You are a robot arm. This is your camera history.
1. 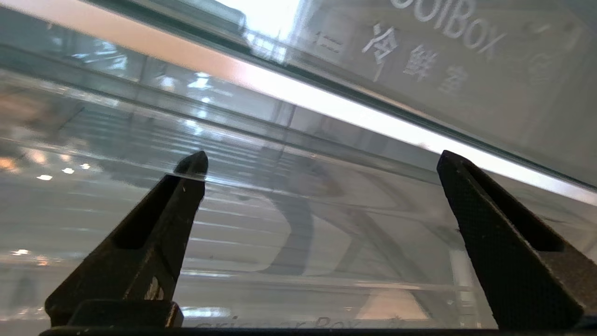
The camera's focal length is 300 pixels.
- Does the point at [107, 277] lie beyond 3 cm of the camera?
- Yep.
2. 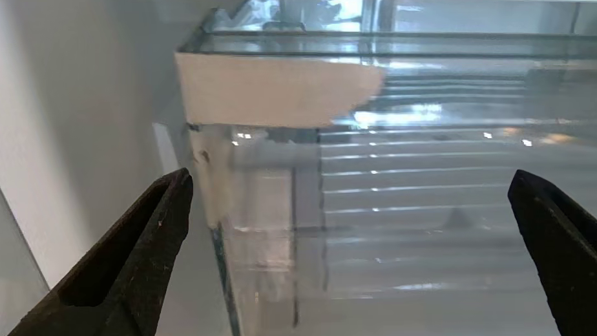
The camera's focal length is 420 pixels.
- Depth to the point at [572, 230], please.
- I'd estimate 9.0 cm.
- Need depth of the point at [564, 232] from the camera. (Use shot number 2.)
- About 9.2 cm.
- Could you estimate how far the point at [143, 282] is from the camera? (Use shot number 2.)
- It's about 8.7 cm away.
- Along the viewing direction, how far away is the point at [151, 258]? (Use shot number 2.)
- About 9.2 cm from the camera.
